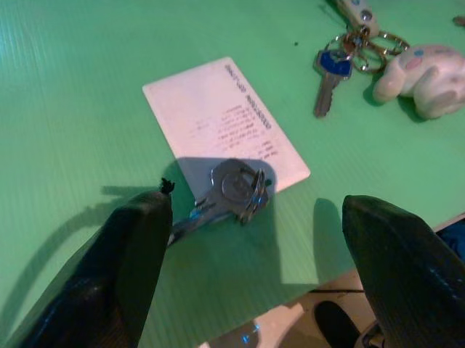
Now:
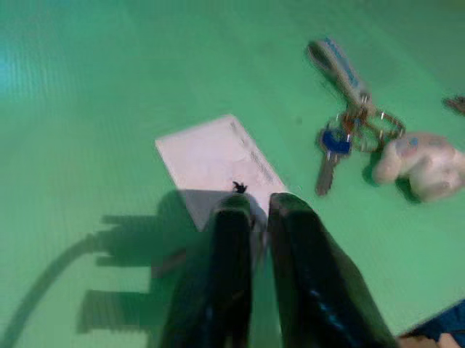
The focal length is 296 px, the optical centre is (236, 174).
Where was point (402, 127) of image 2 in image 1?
[407, 45]
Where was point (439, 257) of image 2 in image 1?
[444, 170]
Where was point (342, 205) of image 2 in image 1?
[342, 125]
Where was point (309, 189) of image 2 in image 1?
[306, 112]
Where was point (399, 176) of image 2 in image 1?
[402, 91]
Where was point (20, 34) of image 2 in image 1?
out of view
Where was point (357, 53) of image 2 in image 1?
out of view
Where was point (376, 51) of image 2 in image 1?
out of view
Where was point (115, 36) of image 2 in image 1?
out of view
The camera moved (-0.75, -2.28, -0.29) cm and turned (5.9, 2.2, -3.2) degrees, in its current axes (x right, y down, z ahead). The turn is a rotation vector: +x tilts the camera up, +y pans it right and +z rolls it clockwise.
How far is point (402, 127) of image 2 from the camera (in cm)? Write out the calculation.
In image 1: (407, 45)
Lens distortion: small
Corrected for the turn = (407, 45) rotated by (-5.9, -2.2, 3.2) degrees = (392, 91)
Shift in y = 91 - 127 = -36 px
Pixels from centre = 91 - 174 = -83 px
Depth = (focal length * move down - pixels from centre * move ahead) / shift = (296 * (-2.28) - (-83) * (-0.29)) / (-36) = (-674.88 - 24.07) / (-36) = -698.95 / (-36) = 19.4 cm
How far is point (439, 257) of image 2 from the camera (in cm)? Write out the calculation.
In image 1: (444, 170)
Lens distortion: small
Corrected for the turn = (444, 170) rotated by (-5.9, -2.2, 3.2) degrees = (428, 211)
Shift in y = 211 - 257 = -46 px
Pixels from centre = 211 - 174 = 37 px
Depth = (focal length * move down - pixels from centre * move ahead) / shift = (296 * (-2.28) - 37 * (-0.29)) / (-46) = (-674.88 - (-10.73)) / (-46) = -664.15 / (-46) = 14.4 cm
